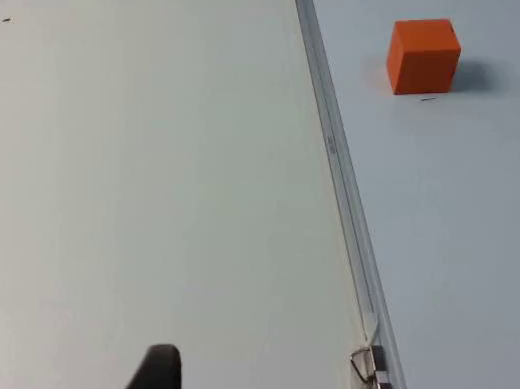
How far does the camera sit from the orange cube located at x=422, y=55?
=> It's roughly 54.5 cm from the lens.
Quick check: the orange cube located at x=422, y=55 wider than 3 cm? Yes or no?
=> yes
